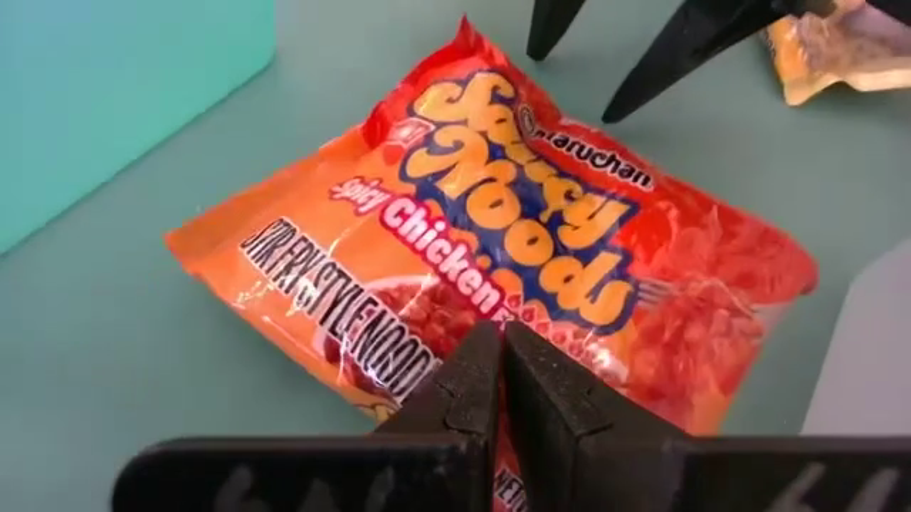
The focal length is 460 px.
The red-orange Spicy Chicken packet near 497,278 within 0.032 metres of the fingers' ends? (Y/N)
Y.
